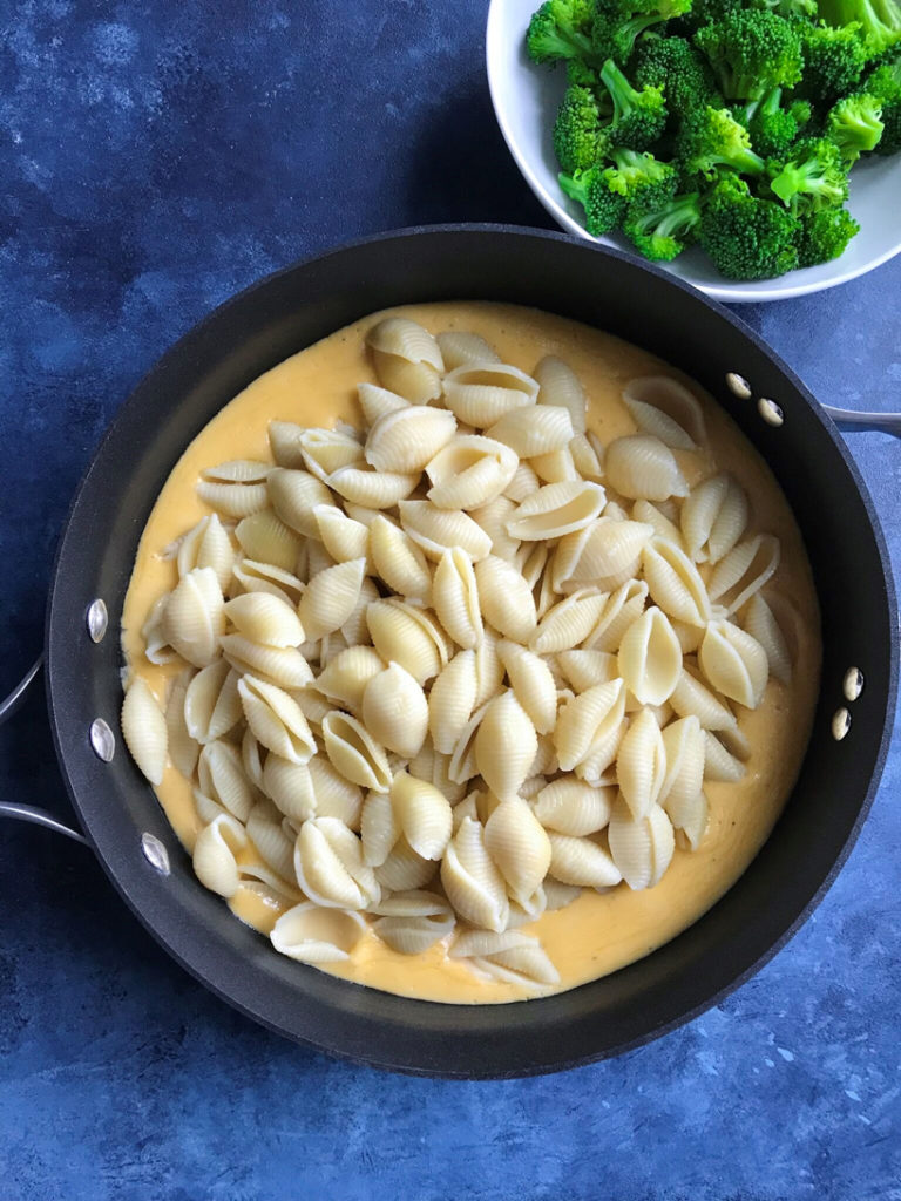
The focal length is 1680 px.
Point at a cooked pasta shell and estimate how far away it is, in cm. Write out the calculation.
Position in the image: (474, 880)
Edges: (460, 822), (490, 929)
Size in the image = sqrt((490 - 460)^2 + (929 - 822)^2) = 111 px
Physical size ≈ 4.0 cm
Distance from the camera = focal length * physical size / size in the image = 1680 * 4.0 / 111 = 60.5 cm
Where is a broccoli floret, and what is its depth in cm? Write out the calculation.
Position in the image: (752, 53)
Edges: (695, 42), (803, 61)
Size in the image = sqrt((803 - 695)^2 + (61 - 42)^2) = 110 px
Physical size ≈ 4.1 cm
Distance from the camera = focal length * physical size / size in the image = 1680 * 4.1 / 110 = 62.6 cm
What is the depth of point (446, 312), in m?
0.661
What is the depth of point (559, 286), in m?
0.644
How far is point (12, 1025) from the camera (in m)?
0.668
